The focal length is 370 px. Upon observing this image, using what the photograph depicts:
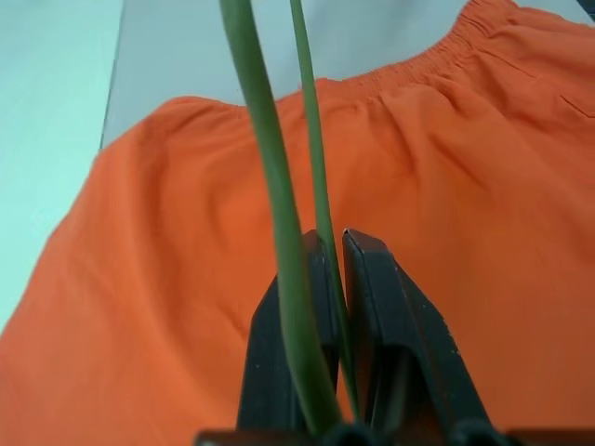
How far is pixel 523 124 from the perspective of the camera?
205 mm

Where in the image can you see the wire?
(270, 157)

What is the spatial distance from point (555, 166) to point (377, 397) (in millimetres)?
188

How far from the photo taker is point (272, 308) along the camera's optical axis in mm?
69

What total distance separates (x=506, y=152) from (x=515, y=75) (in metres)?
0.05

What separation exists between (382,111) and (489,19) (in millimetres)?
95

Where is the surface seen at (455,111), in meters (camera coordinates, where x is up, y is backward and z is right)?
(0.064, -0.214, 0.093)

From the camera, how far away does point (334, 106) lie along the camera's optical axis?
23.3cm

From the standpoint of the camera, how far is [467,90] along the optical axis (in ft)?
0.71

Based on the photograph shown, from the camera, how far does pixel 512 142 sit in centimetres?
20.0

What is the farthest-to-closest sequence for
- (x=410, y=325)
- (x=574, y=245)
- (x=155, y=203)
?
(x=155, y=203)
(x=574, y=245)
(x=410, y=325)

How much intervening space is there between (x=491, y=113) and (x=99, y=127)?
36.6cm

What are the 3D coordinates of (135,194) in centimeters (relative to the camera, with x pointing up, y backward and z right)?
(1.7, -24.0, -10.5)

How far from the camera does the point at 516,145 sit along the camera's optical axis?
0.20 m

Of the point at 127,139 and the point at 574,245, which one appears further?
the point at 127,139

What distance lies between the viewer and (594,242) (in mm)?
171

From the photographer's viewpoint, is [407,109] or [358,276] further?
[407,109]

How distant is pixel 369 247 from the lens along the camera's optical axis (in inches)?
3.09
